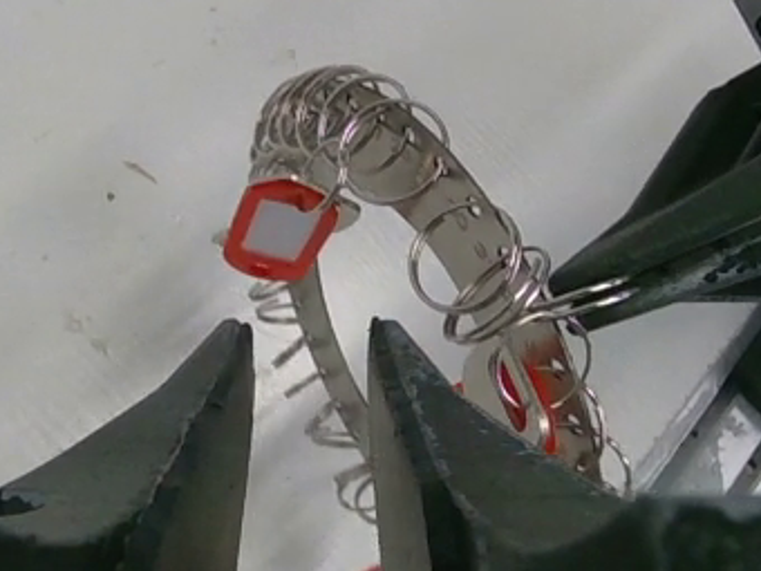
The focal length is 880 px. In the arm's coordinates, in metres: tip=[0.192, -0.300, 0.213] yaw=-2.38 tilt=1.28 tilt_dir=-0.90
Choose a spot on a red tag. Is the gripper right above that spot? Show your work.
Red tag: at (280, 231)
Going straight down, the gripper lands at: (160, 473)
Error right in the image ~ -0.001 m
Error up in the image ~ 0.028 m
Image right, in the arm's axes = (cos(yaw), sin(yaw)) = (cos(-2.38), sin(-2.38)) = (-0.724, -0.690)
Image up, in the arm's axes = (-sin(yaw), cos(yaw)) = (0.690, -0.724)
Move = error right * image right + error up * image up = -0.001 * (-0.724, -0.690) + 0.028 * (0.690, -0.724) = (0.020, -0.020) m
Target = tip + move = (0.192, -0.300) + (0.020, -0.020) = (0.212, -0.320) m
Length of the move = sqrt(0.020**2 + (-0.020)**2) = 0.028 m
Lined up (within 0.02 m)? 0.028 >= 0.02, so no
